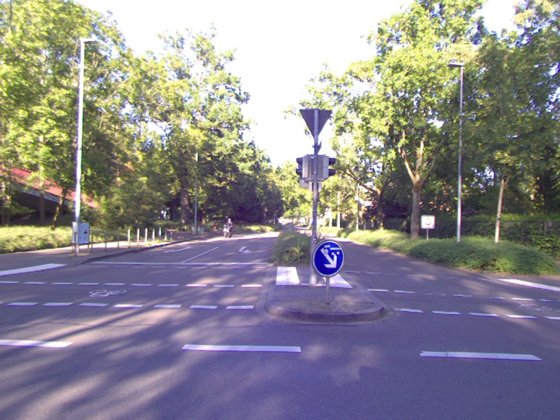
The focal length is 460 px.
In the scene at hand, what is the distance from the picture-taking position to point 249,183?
7202 cm

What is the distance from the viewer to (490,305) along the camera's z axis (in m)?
9.18

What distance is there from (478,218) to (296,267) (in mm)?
19014

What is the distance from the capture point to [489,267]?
53.1 ft

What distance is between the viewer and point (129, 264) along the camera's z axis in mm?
14644

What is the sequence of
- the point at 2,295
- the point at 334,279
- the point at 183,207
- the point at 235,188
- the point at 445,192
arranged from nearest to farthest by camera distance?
the point at 2,295
the point at 334,279
the point at 445,192
the point at 183,207
the point at 235,188

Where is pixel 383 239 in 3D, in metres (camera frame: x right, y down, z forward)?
(6.81, 1.88, 30.30)

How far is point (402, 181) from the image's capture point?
4455 centimetres

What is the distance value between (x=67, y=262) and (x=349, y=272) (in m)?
9.06

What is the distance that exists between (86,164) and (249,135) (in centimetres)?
3098

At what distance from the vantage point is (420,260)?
19.5 metres

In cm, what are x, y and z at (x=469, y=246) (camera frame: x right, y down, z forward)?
(721, 132, 1755)

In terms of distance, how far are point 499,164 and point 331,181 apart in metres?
53.4

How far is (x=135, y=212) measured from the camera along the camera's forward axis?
35.0 metres

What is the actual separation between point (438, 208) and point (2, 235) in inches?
1376

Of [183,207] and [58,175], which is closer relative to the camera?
[58,175]

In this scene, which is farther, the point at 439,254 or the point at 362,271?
the point at 439,254

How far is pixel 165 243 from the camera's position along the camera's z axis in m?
25.1

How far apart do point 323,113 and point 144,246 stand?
14.4 metres

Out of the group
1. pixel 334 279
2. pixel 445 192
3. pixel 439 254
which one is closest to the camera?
pixel 334 279

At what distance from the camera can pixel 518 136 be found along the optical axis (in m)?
16.0

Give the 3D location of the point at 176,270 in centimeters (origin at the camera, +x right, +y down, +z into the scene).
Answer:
(-303, 169, 1347)
